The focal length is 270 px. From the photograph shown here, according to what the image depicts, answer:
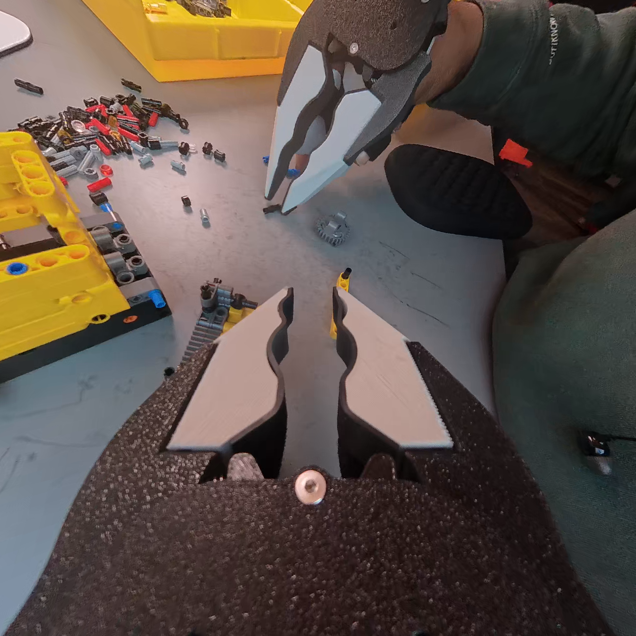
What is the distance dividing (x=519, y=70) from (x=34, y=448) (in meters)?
0.401

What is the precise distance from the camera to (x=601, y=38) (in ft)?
0.712

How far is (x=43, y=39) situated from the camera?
24.6cm

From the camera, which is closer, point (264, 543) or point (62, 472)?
point (264, 543)

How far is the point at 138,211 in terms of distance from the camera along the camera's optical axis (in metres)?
0.193

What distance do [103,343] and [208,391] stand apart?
4.46 inches

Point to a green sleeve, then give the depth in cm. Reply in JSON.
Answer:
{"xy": [550, 86], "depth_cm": 22.9}

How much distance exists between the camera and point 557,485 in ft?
0.506

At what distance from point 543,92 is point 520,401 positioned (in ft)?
0.871

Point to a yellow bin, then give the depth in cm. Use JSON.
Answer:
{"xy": [220, 37], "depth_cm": 25.4}

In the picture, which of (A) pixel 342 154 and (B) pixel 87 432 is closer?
(B) pixel 87 432

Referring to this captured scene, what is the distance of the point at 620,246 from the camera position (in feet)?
0.571

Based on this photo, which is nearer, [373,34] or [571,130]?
[373,34]

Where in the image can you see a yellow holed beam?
(343, 279)

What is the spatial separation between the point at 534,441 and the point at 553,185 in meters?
2.964

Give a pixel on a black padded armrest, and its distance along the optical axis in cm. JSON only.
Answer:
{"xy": [457, 192], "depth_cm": 29.0}

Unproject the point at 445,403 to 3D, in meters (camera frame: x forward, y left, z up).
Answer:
(0.074, -0.035, -0.024)

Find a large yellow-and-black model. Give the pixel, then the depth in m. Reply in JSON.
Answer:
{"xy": [51, 268], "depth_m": 0.089}

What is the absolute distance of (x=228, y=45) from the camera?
263mm

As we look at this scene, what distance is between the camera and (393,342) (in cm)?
9.6

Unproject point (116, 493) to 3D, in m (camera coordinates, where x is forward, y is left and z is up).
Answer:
(0.054, 0.041, -0.036)

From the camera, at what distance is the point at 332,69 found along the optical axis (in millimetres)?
190
